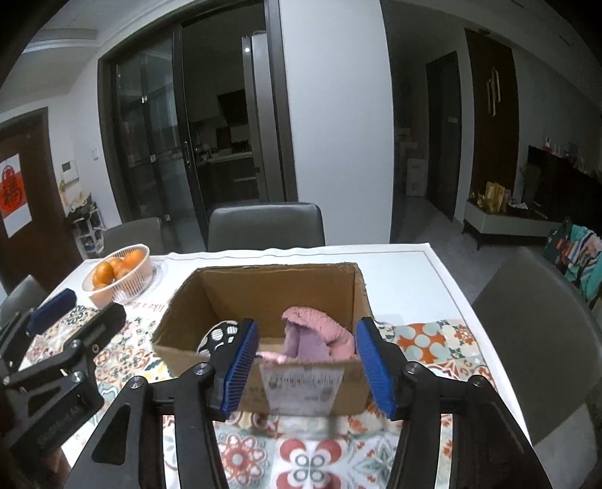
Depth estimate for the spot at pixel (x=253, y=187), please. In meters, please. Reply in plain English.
Somewhere near 3.31m.

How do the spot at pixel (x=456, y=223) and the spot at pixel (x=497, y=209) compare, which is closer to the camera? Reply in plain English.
The spot at pixel (x=497, y=209), I think.

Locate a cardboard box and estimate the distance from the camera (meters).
(x=303, y=387), 0.20m

